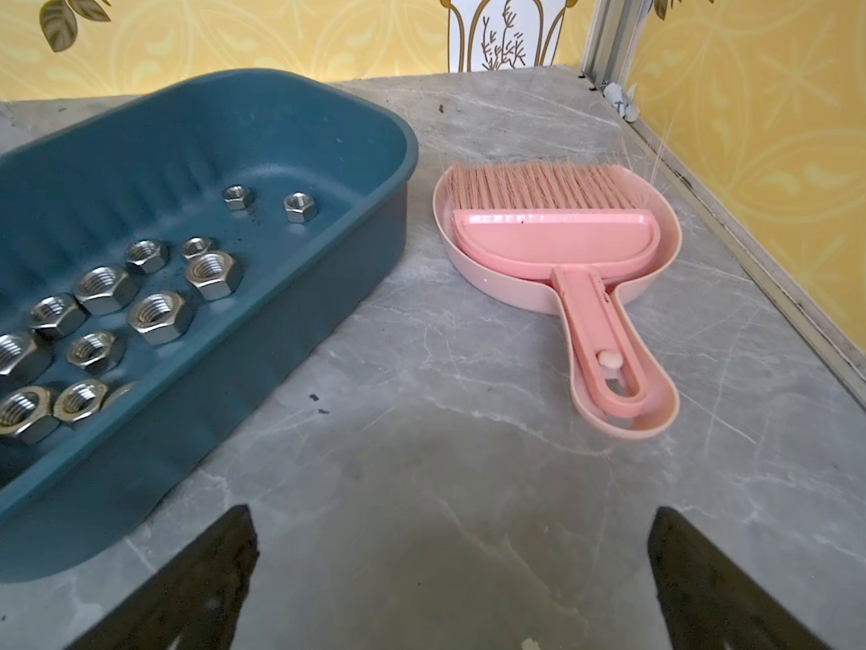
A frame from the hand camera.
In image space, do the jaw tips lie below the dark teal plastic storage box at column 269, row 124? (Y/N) Y
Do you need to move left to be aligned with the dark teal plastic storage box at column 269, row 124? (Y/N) Y
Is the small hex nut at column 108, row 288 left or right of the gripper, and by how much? left 179 mm
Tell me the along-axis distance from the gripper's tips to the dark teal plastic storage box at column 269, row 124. 235 mm
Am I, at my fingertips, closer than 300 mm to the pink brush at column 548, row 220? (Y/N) Y
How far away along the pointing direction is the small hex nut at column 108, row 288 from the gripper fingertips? 132 mm
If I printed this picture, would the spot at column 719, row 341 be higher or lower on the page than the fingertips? higher
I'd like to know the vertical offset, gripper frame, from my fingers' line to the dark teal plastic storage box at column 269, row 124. up 60 mm
